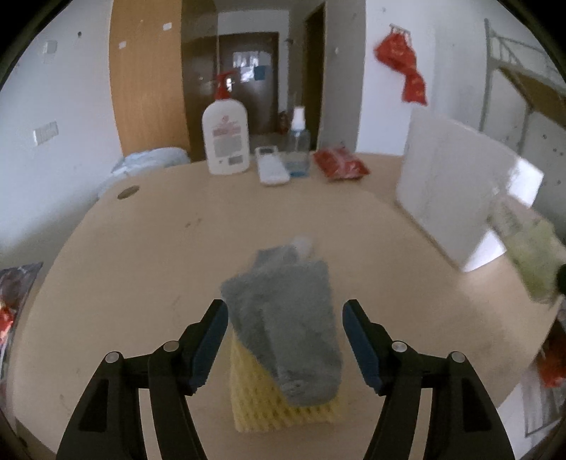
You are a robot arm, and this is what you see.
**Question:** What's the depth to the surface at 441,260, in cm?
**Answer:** about 22.7 centimetres

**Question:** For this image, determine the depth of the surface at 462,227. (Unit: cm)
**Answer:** about 19.4 centimetres

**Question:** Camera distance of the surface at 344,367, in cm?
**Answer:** about 14.3 centimetres

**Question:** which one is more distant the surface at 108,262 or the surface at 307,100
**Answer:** the surface at 307,100

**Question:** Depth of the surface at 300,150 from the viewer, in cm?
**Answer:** about 35.3 centimetres

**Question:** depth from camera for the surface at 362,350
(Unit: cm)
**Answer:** about 8.1 centimetres

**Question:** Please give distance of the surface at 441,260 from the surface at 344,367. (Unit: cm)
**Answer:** about 19.2 centimetres

